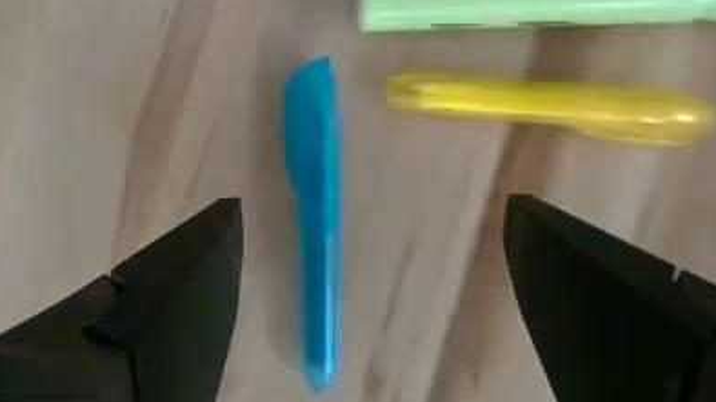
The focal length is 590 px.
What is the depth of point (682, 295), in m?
0.067
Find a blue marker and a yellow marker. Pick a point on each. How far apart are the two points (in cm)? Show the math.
Blue marker: at (308, 93), depth ~ 16.0 cm
Yellow marker: at (635, 115), depth ~ 15.7 cm
Gap across the image ~ 8.8 cm
Depth gap = 16.0 - 15.7 = 0.3 cm
Distance = sqrt(gap across the image**2 + depth gap**2) = sqrt(8.8**2 + 0.3**2) = 8.8 cm
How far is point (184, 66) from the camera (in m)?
0.164
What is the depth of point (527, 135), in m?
0.167
